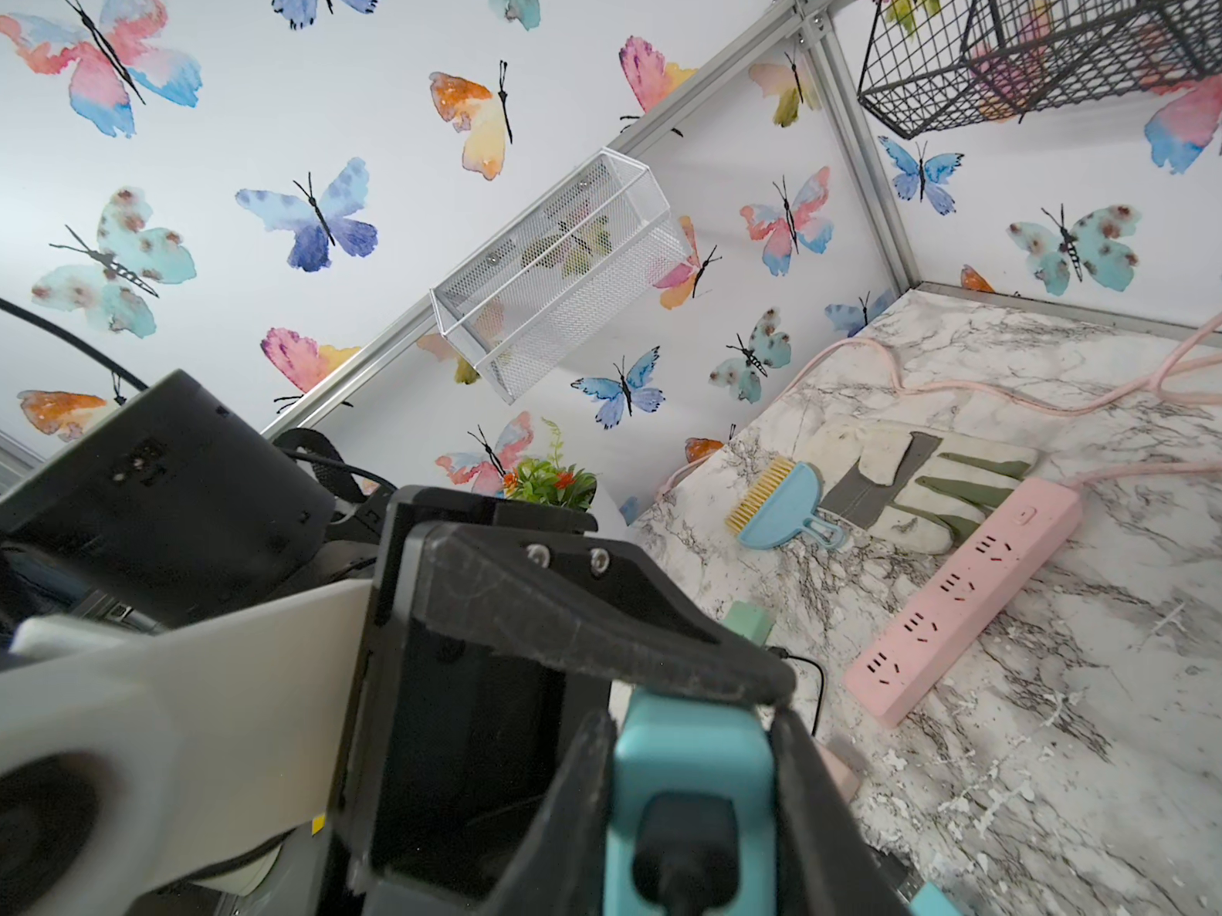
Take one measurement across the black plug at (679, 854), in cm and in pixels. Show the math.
Physical span ~ 1.3 cm
Opposite edges: (634, 854), (738, 854)
Apparent span = 738 - 634 = 104 px
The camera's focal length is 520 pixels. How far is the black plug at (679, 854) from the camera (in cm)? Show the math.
Distance = focal length * physical span / apparent span = 520 * 1.3 / 104 = 6.5 cm
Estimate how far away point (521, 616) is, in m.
0.096
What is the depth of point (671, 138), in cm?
67.6
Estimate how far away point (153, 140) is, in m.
0.537
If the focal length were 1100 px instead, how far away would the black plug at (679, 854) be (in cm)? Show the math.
Distance = focal length * physical span / apparent span = 1100 * 1.3 / 104 = 13.8 cm
